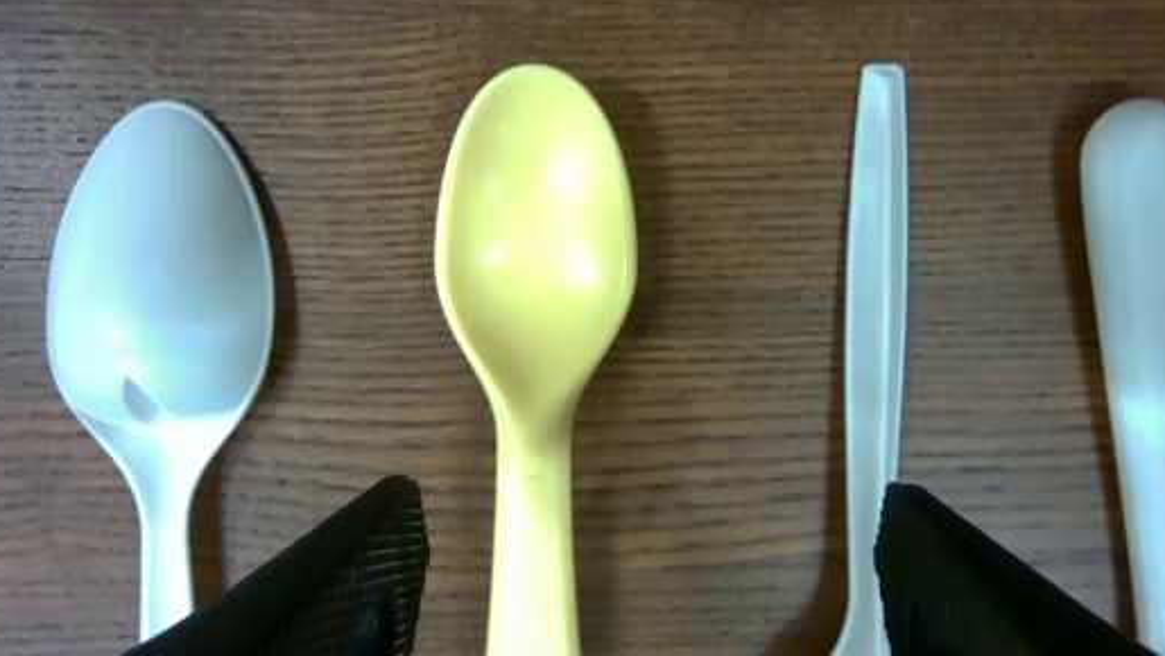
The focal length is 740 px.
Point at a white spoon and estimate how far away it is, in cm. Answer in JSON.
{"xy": [161, 279], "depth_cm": 12.3}
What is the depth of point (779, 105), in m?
0.131
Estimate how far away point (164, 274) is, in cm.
12.3
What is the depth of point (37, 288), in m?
0.124
